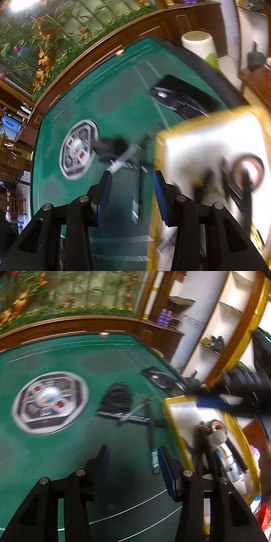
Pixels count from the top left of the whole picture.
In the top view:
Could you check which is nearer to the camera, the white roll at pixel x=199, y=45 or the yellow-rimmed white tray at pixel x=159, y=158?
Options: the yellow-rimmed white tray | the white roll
the yellow-rimmed white tray
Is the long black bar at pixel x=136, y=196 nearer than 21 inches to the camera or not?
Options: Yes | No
Yes
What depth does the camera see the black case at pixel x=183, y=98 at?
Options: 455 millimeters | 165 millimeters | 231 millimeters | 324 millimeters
231 millimeters
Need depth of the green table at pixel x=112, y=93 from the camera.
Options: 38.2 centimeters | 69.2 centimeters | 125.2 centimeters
38.2 centimeters
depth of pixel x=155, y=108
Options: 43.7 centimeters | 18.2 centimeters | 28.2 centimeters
28.2 centimeters
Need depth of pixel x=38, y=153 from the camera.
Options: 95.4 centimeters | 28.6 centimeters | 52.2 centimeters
52.2 centimeters
